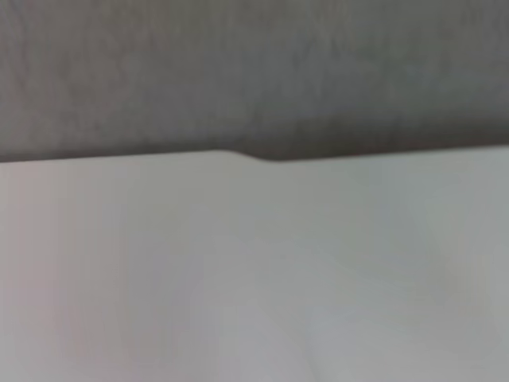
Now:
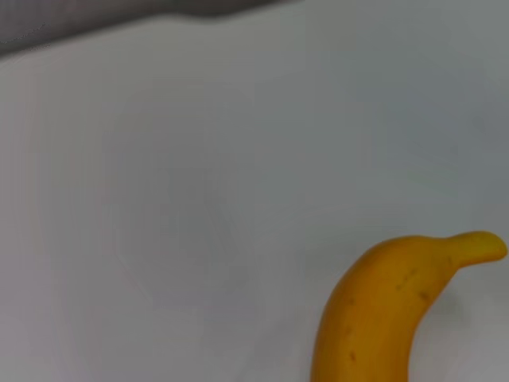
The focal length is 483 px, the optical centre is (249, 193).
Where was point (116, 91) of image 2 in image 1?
[179, 192]
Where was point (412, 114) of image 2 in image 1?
[449, 263]
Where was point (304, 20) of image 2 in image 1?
[351, 163]
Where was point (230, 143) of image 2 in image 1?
[282, 258]
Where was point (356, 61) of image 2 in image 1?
[397, 207]
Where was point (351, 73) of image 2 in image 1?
[393, 216]
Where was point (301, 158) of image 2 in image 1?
[349, 284]
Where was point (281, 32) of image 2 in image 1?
[331, 169]
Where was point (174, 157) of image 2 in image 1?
[229, 262]
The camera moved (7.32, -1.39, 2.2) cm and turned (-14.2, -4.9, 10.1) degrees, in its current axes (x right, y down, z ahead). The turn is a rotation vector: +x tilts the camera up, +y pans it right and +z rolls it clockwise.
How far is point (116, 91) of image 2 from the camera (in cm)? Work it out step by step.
Same point in image 1: (179, 192)
Lens distortion: small
Corrected for the turn = (179, 192) rotated by (14.2, 4.9, -10.1) degrees = (210, 80)
Disparity in x = 210 - 116 = 94 px
Pixels from centre = 210 - 249 = -39 px
Depth = (focal length * move right - pixels from centre * move ahead) / disparity = (483 * 7.32 - (-39) * 2.2) / 94 = (3535.56 - (-85.8)) / 94 = 3621.36 / 94 = 38.5 cm
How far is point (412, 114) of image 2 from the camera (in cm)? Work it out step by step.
Same point in image 1: (449, 263)
Lens distortion: small
Corrected for the turn = (449, 263) rotated by (14.2, 4.9, -10.1) degrees = (499, 102)
Disparity in x = 499 - 412 = 87 px
Pixels from centre = 499 - 249 = 250 px
Depth = (focal length * move right - pixels from centre * move ahead) / disparity = (483 * 7.32 - 250 * 2.2) / 87 = (3535.56 - 550) / 87 = 2985.56 / 87 = 34.3 cm
